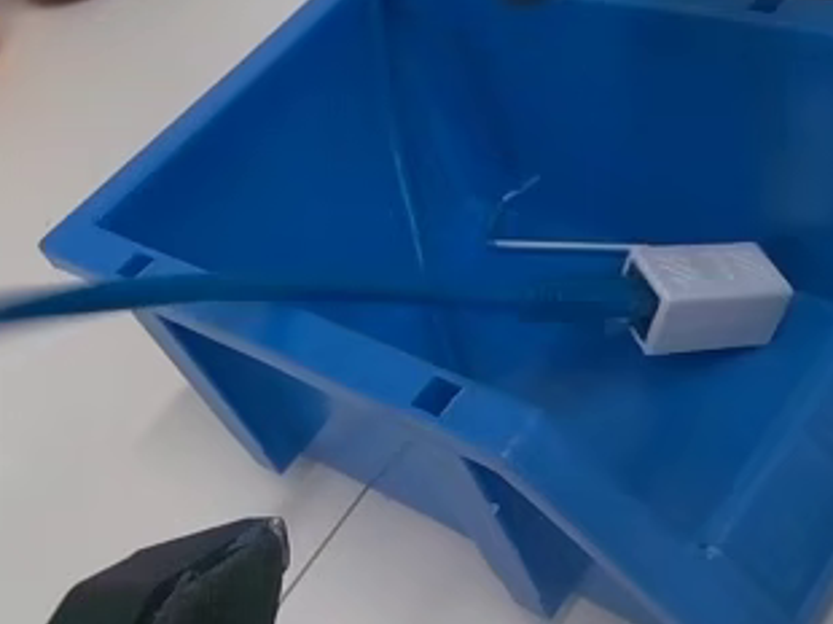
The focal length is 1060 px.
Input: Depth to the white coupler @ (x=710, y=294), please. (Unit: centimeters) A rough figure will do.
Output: 25 centimeters.
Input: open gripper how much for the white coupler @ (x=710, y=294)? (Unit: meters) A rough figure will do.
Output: 0.03 meters.
